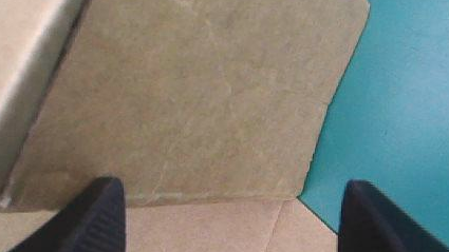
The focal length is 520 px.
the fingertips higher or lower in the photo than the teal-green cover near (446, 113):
Lower
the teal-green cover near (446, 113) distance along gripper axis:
11 centimetres
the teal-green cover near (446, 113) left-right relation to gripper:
Right
